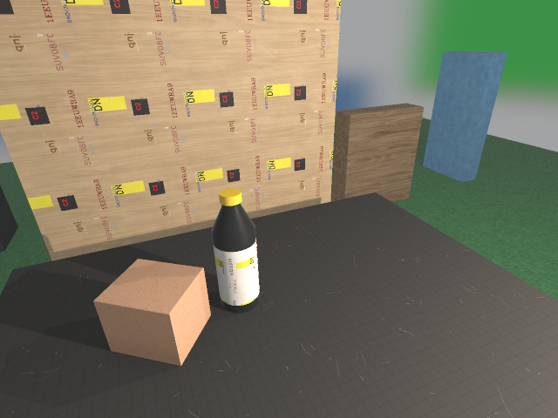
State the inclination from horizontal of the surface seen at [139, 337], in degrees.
90

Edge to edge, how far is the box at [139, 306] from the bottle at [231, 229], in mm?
22

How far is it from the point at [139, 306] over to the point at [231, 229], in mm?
145

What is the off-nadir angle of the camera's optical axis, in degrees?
63

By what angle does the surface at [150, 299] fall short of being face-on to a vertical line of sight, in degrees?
0

